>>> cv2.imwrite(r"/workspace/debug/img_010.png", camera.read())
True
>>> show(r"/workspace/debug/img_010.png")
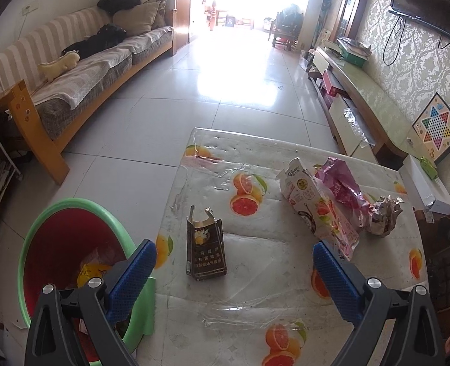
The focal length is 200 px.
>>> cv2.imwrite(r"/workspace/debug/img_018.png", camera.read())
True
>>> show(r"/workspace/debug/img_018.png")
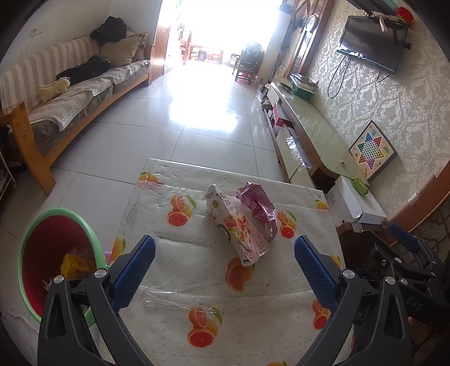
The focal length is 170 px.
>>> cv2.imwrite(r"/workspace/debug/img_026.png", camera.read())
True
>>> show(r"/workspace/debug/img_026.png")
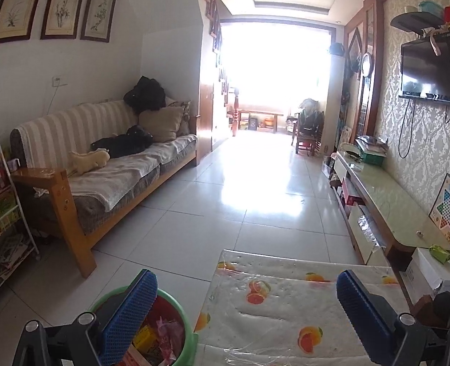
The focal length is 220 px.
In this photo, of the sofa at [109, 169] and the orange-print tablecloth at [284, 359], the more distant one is the sofa.
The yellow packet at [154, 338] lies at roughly 368 millimetres from the camera.
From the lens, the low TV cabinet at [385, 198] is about 1075 millimetres away.
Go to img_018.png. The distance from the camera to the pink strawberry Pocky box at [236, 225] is 288 millimetres.
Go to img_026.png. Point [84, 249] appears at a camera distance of 985 millimetres.
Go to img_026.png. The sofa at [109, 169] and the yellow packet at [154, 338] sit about 1285 millimetres from each other.
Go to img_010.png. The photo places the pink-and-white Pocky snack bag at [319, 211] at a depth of 219 millimetres.
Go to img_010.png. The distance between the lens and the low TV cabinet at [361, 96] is 757 millimetres.
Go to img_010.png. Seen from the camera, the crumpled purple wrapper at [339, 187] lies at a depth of 290 millimetres.
